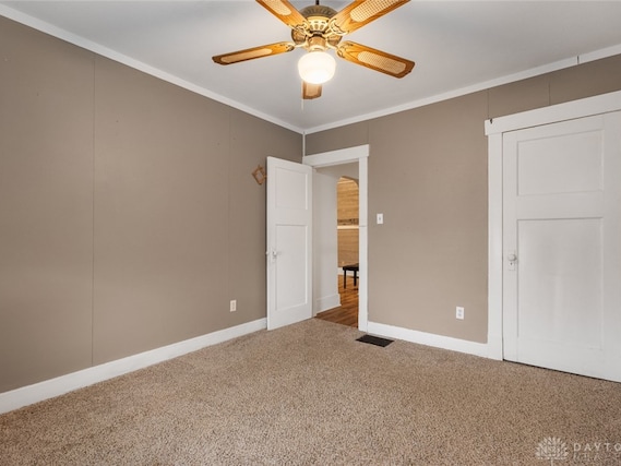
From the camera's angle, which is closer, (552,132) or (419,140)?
(552,132)

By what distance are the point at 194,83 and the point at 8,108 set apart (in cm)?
143

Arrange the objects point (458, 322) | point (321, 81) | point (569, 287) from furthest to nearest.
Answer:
point (458, 322), point (569, 287), point (321, 81)

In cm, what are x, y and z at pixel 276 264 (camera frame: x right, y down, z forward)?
(-39, 37, 366)

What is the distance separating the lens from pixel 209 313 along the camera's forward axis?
310cm

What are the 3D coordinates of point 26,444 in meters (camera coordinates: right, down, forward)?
(-1.49, 1.11, 1.64)

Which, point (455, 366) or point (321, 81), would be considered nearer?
point (321, 81)

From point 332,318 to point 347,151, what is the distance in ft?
7.02

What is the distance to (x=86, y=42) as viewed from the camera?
2.29 meters

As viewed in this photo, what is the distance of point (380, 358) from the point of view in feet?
9.30

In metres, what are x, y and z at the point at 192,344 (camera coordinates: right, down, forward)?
(-1.11, 1.05, 2.96)

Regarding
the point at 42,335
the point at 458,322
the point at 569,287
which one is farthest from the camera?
the point at 458,322

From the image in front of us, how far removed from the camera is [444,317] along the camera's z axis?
3100 mm

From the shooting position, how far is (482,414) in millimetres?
1947

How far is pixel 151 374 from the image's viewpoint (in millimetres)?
2470

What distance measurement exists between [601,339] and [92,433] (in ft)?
11.4

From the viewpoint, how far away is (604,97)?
2.38m

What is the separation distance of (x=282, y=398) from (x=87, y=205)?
1.97 meters

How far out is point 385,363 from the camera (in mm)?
2715

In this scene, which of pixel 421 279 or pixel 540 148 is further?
pixel 421 279

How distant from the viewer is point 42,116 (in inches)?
82.7

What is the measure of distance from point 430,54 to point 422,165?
109 cm

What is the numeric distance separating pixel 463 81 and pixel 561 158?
1.05 metres
